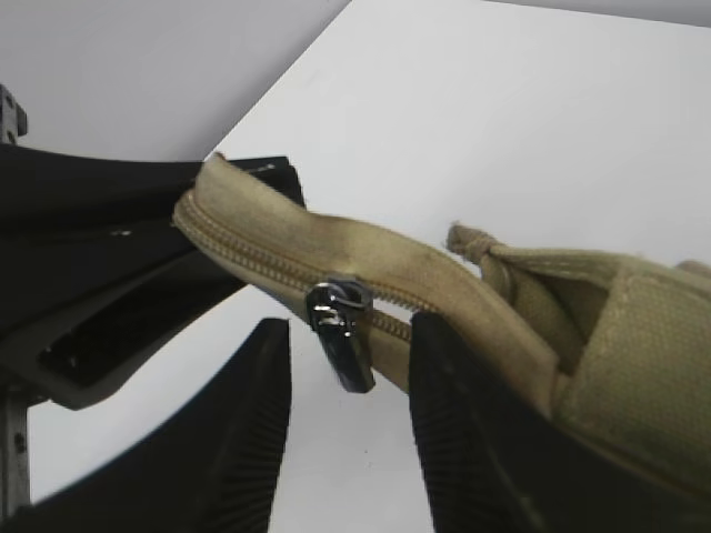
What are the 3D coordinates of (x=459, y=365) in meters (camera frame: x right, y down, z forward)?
(0.017, 0.020, 0.093)

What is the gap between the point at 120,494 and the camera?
0.061 m

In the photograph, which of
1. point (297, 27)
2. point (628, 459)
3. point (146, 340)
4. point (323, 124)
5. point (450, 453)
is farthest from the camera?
point (297, 27)

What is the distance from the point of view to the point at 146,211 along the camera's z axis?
130mm

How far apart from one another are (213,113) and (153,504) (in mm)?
694

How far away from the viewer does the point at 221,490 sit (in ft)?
0.204

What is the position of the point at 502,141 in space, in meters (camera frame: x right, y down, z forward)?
(0.112, -0.081, 0.424)

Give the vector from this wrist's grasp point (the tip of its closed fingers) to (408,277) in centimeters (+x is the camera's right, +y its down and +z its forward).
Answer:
(1.2, -1.9, -0.3)

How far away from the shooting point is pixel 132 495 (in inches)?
2.40

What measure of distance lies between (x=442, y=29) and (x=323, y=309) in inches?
19.02

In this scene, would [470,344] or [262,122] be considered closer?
[470,344]

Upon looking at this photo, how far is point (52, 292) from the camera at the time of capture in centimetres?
11.9

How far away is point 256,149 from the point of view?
1.886 feet

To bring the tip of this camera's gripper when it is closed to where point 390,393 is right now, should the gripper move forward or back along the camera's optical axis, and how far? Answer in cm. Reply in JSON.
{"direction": "forward", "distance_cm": 23.1}

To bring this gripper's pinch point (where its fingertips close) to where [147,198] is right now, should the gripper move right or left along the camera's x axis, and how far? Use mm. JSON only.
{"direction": "left", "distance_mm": 48}

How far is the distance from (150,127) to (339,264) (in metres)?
0.627

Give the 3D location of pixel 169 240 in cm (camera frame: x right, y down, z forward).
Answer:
(-4.5, -0.1, 13.1)

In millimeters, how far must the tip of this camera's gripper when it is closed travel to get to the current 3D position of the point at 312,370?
276

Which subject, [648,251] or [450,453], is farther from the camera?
[648,251]

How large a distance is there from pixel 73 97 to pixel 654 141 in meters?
0.572

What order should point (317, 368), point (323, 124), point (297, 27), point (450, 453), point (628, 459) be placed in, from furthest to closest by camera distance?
point (297, 27) > point (323, 124) > point (317, 368) > point (628, 459) > point (450, 453)

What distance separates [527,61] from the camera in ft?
1.502

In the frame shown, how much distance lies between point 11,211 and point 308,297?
6.7cm

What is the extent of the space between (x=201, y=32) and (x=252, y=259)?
59.5cm

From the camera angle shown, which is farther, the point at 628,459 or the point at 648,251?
the point at 648,251

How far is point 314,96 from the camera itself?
57.6 cm

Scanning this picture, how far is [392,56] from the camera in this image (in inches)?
21.65
